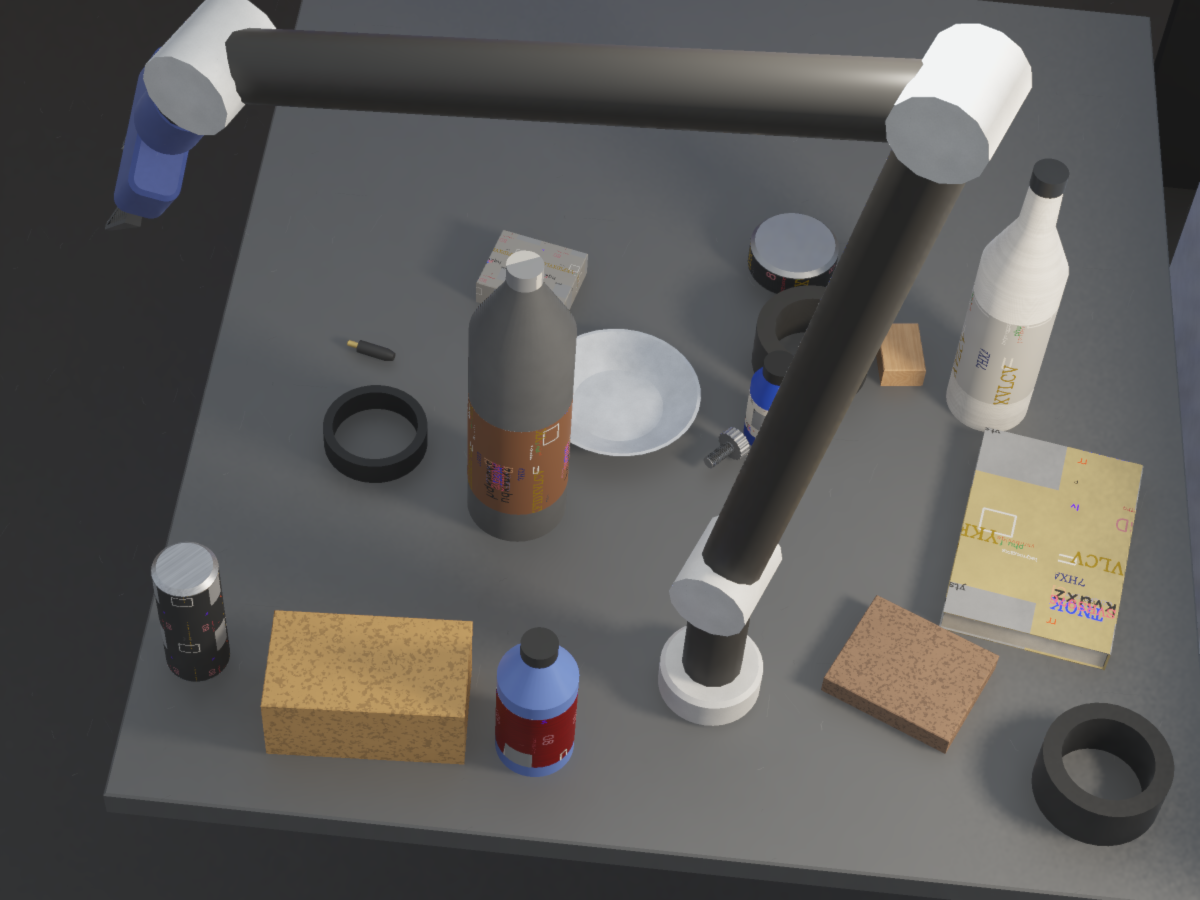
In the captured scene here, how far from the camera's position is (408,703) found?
1889 mm

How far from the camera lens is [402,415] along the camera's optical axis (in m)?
2.16

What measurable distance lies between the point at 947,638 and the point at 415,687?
1.503 ft

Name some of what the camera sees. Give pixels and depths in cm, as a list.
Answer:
- book (1043,548): 207.4 cm

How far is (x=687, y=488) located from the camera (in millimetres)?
2127

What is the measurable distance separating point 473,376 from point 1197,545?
39.33 inches

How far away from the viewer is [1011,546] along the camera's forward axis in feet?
6.80

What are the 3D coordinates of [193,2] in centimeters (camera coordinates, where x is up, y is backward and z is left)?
(69.5, -369.3, 63.1)

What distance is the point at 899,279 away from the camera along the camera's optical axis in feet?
4.97

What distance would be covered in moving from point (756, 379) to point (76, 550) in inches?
49.46

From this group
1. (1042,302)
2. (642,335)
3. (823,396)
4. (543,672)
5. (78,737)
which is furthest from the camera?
(78,737)

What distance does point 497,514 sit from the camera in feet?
6.75

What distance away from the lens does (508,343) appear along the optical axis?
1.89 m

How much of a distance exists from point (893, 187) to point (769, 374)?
640mm

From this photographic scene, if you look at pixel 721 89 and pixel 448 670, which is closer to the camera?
pixel 721 89

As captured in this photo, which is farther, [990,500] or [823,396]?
[990,500]

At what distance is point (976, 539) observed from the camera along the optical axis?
2.08 meters

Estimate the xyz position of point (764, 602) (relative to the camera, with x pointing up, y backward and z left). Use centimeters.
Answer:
(-13.2, -205.6, -14.2)
